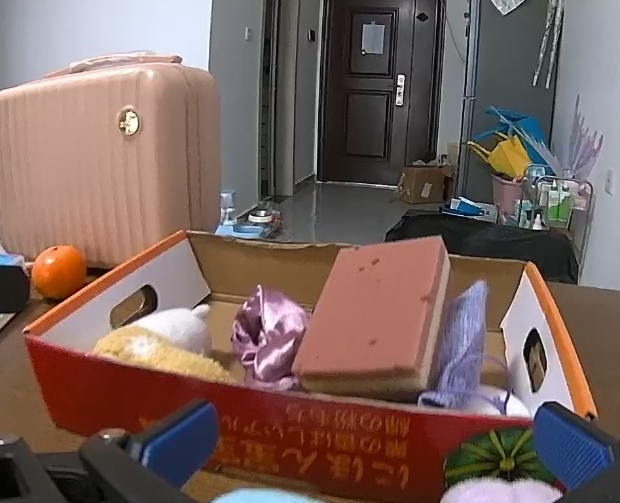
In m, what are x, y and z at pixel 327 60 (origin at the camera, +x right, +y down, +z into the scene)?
(0.129, -1.859, 4.497)

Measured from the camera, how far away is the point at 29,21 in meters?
2.794

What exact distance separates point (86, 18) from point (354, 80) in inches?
103.17

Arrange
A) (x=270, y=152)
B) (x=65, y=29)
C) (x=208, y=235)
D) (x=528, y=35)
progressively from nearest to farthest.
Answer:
(x=208, y=235) < (x=528, y=35) < (x=65, y=29) < (x=270, y=152)

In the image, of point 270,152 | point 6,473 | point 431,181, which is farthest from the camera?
point 431,181

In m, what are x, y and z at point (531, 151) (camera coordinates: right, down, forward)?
(1.110, -0.529, 2.265)

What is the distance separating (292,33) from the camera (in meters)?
3.787

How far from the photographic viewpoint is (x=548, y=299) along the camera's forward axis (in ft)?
1.010

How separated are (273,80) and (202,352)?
3647mm

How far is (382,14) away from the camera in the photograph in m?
4.218

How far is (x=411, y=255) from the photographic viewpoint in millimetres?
279

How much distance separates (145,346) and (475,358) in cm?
19.3

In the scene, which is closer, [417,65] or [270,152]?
[270,152]

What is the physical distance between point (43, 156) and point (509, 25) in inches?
107.72

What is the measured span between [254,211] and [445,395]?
3.193 m

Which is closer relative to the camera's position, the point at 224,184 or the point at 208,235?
the point at 208,235

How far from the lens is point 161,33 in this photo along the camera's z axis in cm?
258.8

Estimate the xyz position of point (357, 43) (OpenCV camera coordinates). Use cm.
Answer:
(40.6, -200.4, 437.5)

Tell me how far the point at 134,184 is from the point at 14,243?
0.224m

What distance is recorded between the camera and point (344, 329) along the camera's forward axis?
25.8 centimetres

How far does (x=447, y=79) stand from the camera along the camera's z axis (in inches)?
167.79

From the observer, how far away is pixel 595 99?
175.9cm

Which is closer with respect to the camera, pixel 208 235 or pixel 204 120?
pixel 208 235
